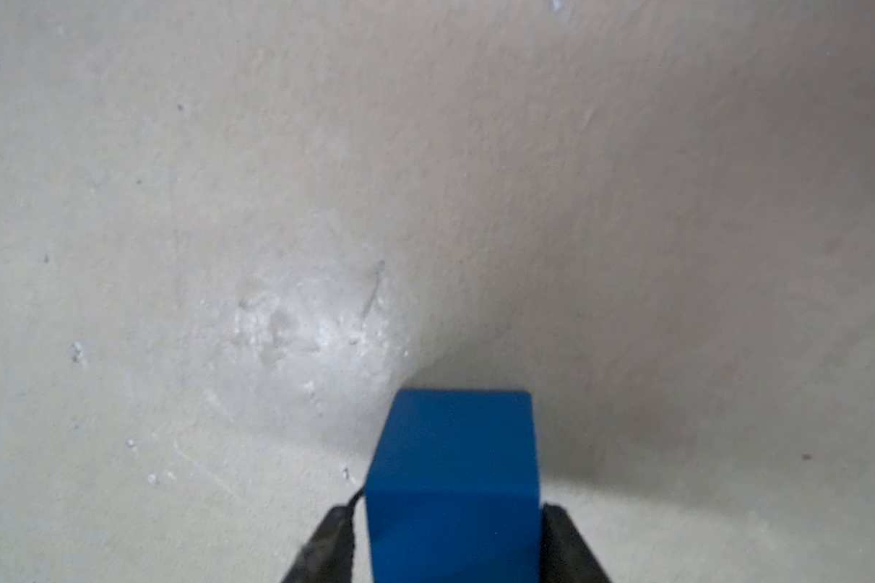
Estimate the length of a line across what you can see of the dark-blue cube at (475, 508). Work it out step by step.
Real span ≈ 2.9 cm
Edges: (366, 506), (540, 510)
Span in the image = √((540 − 366)² + (510 − 506)²) = 174 px
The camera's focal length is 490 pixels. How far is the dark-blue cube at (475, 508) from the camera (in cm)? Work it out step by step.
Distance = focal length × real span / span in the image = 490 × 2.9 / 174 = 8.2 cm
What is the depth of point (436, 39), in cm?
9.0
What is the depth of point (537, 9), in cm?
8.7
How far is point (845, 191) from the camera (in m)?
0.09
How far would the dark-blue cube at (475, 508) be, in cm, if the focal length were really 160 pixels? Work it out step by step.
Distance = focal length × real span / span in the image = 160 × 2.9 / 174 = 2.7 cm
